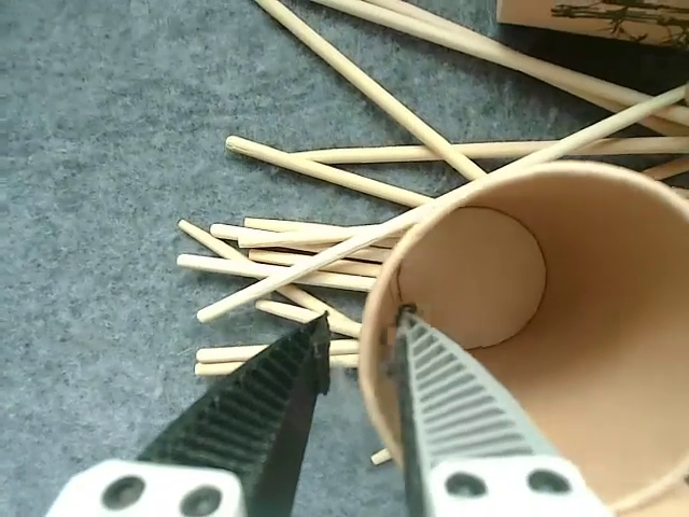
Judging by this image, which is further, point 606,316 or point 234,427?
point 606,316

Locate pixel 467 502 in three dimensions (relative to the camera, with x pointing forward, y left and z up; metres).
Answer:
(0.072, -0.018, -0.036)

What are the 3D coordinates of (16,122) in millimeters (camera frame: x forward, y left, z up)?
(204, 137, 57)

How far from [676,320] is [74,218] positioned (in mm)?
212

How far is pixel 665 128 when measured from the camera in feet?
0.584

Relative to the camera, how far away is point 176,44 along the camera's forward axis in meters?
0.196

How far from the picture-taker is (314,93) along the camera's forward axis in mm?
192

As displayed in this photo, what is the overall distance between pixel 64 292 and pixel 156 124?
8.1 cm

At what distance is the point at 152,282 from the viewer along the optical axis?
0.202 m

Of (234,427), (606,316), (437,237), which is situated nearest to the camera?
(234,427)

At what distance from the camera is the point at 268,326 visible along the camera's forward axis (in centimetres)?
19.9

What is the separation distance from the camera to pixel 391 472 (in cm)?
19.7

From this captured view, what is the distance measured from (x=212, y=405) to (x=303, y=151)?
121 mm

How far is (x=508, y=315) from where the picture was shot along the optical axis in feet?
0.601

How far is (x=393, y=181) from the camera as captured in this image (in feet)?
0.628

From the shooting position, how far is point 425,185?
19.0 cm

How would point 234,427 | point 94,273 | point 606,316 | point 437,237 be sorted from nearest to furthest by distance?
point 234,427 < point 606,316 < point 437,237 < point 94,273

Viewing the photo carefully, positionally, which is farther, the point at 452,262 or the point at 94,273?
the point at 94,273

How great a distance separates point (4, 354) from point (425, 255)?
18.3 cm

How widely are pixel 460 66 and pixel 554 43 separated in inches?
1.40

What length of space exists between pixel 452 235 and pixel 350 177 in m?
0.045

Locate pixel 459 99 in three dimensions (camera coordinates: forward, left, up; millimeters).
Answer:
(188, -44, 61)

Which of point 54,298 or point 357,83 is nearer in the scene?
point 357,83
